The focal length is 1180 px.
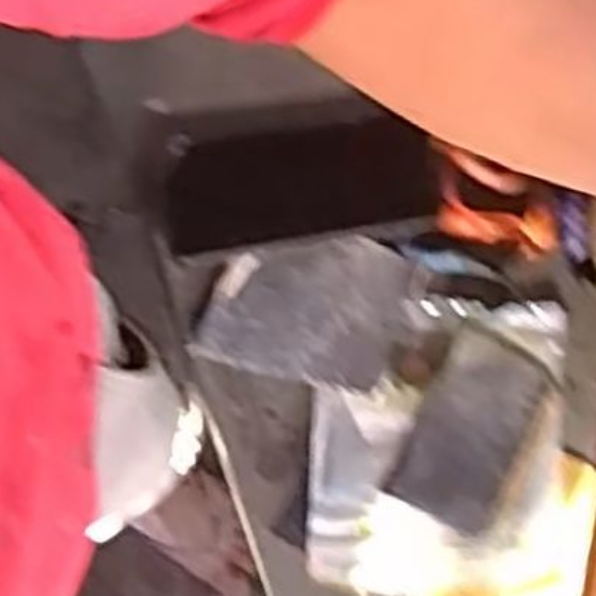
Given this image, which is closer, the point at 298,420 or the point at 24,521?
the point at 24,521

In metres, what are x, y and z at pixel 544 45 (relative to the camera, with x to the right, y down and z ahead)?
(0.068, -0.070, 0.326)

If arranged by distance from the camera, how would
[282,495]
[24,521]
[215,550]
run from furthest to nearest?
[215,550], [282,495], [24,521]

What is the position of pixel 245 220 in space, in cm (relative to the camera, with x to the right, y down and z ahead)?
(-3.2, -4.8, 72.7)

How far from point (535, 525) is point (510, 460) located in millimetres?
43

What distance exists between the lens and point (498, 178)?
2.409 feet

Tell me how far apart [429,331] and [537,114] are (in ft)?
1.266

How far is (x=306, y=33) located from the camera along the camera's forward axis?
1.140 feet

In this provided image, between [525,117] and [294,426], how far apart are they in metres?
0.385

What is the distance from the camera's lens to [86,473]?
0.539m

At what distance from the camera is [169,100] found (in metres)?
0.763

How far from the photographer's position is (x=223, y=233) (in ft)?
2.368

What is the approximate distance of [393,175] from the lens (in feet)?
2.425

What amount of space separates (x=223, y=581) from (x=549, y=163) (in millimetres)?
1075

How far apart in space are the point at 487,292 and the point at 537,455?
10.4 centimetres

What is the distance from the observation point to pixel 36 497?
48.7 cm

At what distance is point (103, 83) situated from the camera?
75.3cm

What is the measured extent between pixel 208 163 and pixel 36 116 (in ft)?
0.364

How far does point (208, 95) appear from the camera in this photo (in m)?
0.761

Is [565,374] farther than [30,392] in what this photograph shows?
Yes

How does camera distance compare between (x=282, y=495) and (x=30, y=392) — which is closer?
(x=30, y=392)

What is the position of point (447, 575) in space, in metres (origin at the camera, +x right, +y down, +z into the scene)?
(0.086, 0.160, 0.680)

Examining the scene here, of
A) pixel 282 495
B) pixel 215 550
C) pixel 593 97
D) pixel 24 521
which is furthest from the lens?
pixel 215 550
